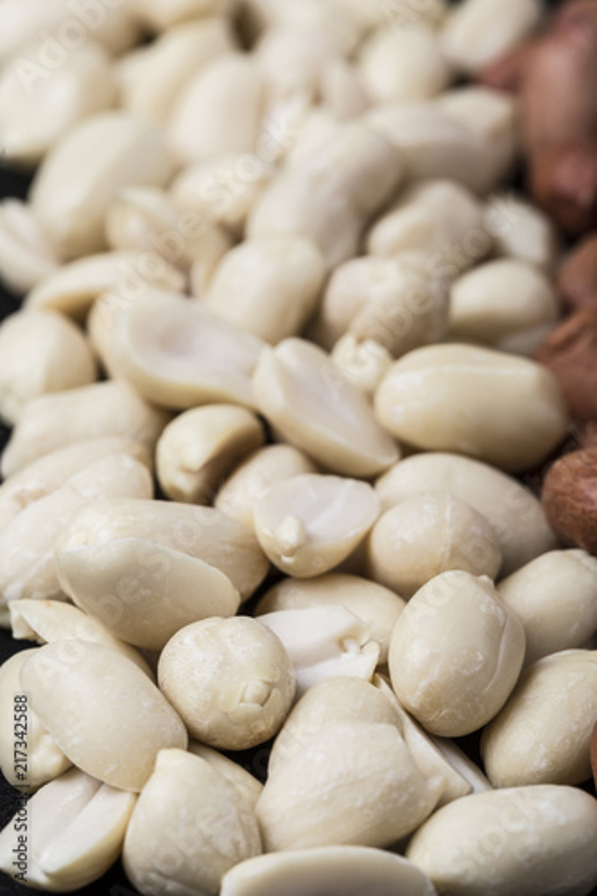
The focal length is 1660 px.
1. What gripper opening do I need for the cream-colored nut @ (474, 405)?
0.8 centimetres
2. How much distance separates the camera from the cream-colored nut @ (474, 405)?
12.1 centimetres
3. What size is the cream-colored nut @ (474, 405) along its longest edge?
1.4 centimetres
